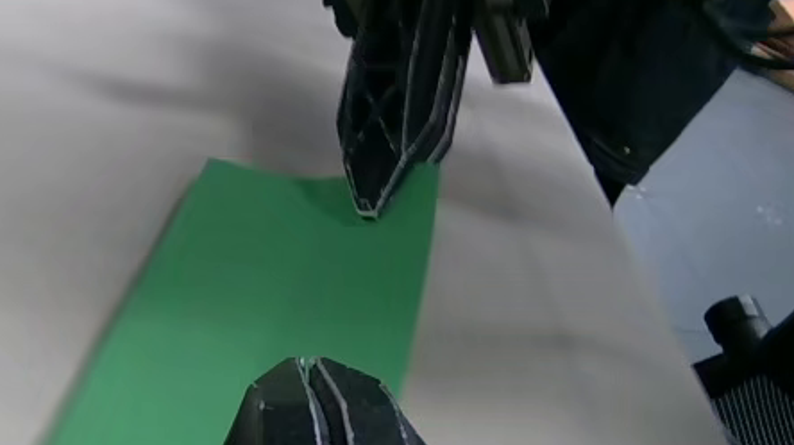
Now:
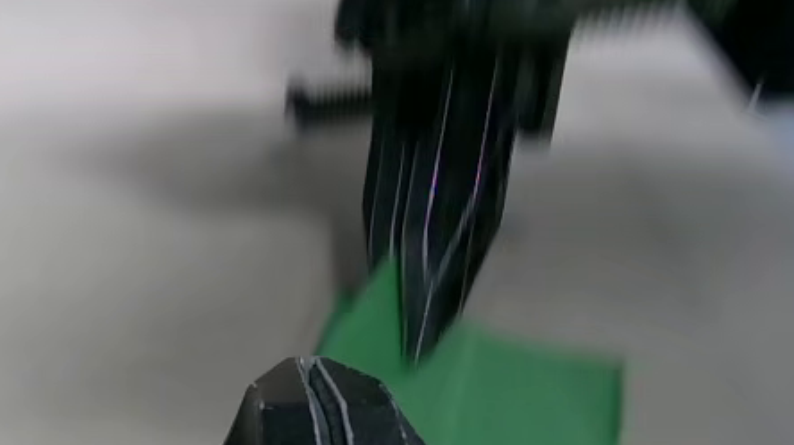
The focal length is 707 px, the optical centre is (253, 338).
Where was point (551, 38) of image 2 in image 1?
moved
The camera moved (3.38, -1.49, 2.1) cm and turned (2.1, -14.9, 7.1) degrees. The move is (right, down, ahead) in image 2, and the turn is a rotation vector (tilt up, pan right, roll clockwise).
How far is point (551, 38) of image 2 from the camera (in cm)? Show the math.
In image 1: it moved, so can't triangulate
Depth by eye ≈ 15.5 cm
